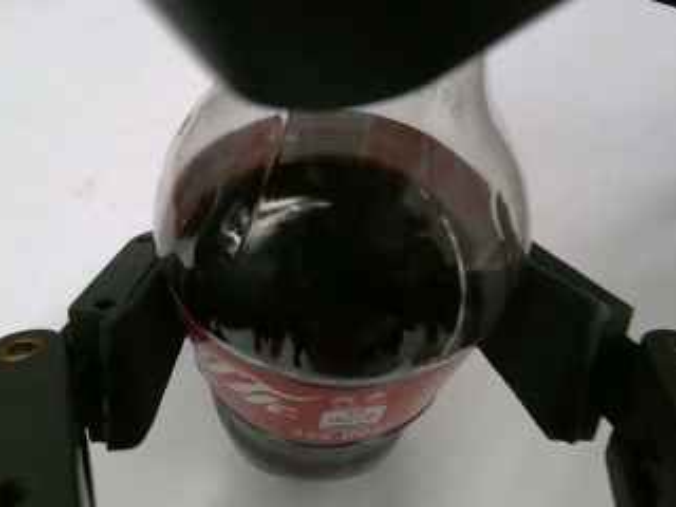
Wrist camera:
Figure out whether the surface at <510, 419> or the surface at <332, 364> is nearer the camera. surface at <332, 364>
Give me the depth of the surface at <51, 256>. Measure in centimetres. Number only. 20.4
Estimate depth: the surface at <660, 393>. Measure in centimetres. Number only. 6.6
What's the range from the camera to the surface at <106, 410>? Measure in centimetres. Number only. 7.3
Could you work out the distance between the surface at <674, 163> and the surface at <106, 410>? Measure in centimetres. Number only. 31.1
What's the range from the camera to the surface at <229, 231>? Measure in centimetres. Number only. 7.2
Tell me the distance from the viewpoint to the surface at <674, 163>. Measure in centimetres. Number only. 27.3
Can you measure the surface at <332, 364> to the surface at <660, 393>? Measure in centimetres. Number only. 4.5
